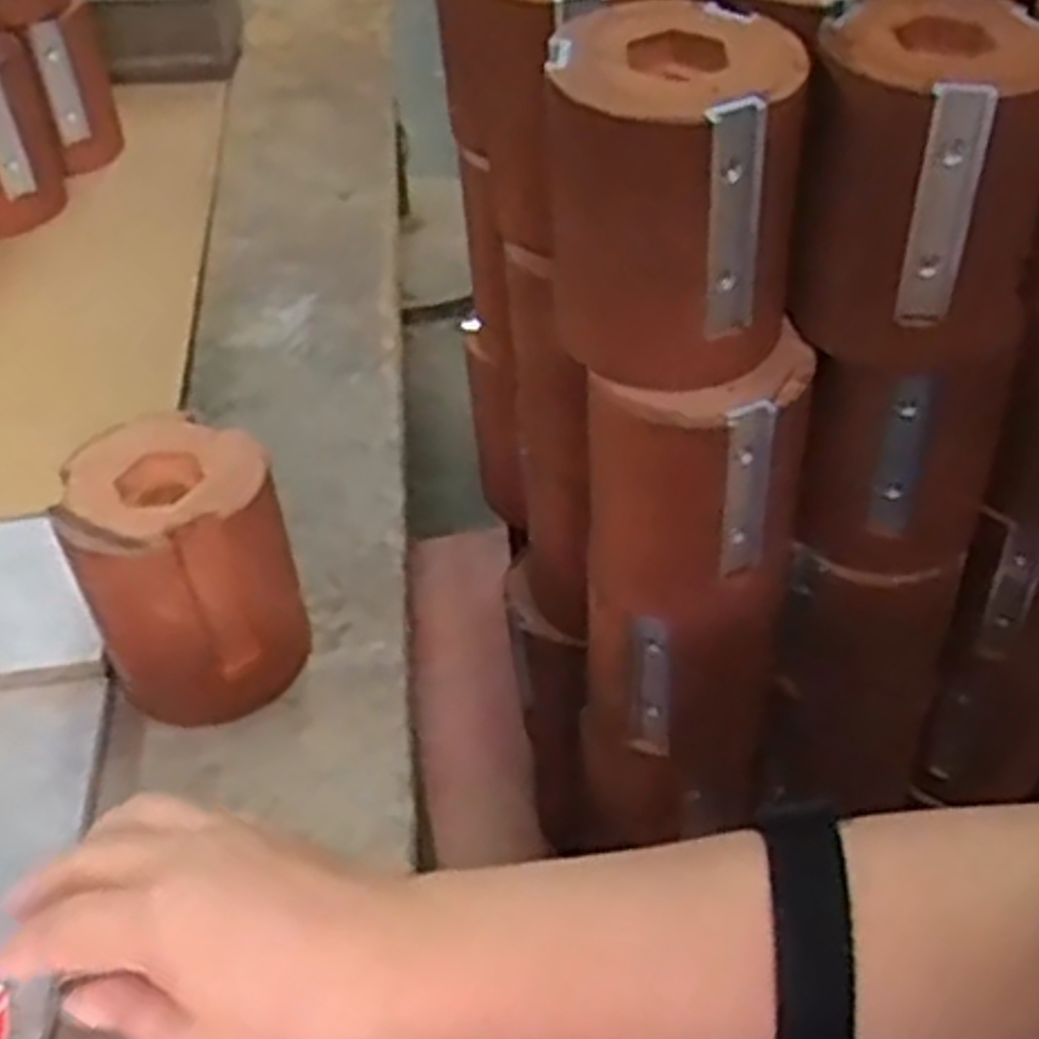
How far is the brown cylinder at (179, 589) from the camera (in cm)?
52.0
